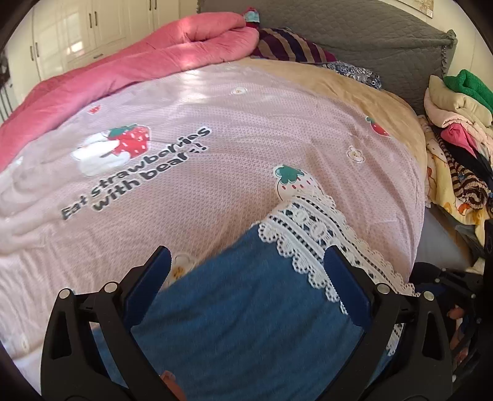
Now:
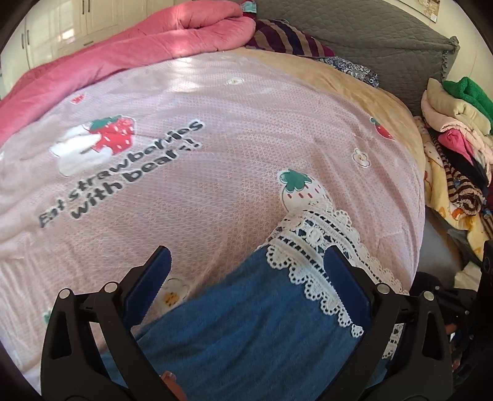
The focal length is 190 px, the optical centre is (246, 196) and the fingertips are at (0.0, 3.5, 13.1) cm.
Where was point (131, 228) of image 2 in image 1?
[147, 216]
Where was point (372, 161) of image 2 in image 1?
[366, 157]
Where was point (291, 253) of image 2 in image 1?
[279, 230]
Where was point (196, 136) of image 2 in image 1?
[204, 141]
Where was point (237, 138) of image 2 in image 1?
[239, 141]
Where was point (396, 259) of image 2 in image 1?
[388, 245]
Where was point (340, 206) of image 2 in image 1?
[331, 196]
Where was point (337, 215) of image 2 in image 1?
[322, 199]
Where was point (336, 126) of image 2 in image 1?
[333, 126]
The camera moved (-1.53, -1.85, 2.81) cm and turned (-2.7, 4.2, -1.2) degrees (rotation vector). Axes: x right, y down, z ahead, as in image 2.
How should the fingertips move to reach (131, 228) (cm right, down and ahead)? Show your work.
In image 1: (147, 216)
Lens distortion: too large to triangulate
Estimated depth ~ 15.0 cm
Right of the camera ~ -10.6 cm
Down from the camera ~ 2.9 cm
From the fingertips = (right, down, depth) - fingertips = (-10.6, 2.9, 15.0) - (0.0, 3.5, 13.1) = (-10.6, -0.6, 1.9) cm
Would the fingertips close on that exact spot? no
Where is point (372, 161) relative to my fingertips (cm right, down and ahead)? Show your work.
In image 1: (366, 157)
Lens distortion: too large to triangulate
Estimated depth ~ 23.9 cm
Right of the camera ~ 19.2 cm
Down from the camera ~ -5.4 cm
From the fingertips = (right, down, depth) - fingertips = (19.2, -5.4, 23.9) - (0.0, 3.5, 13.1) = (19.2, -8.9, 10.8) cm
Would the fingertips close on that exact spot? no
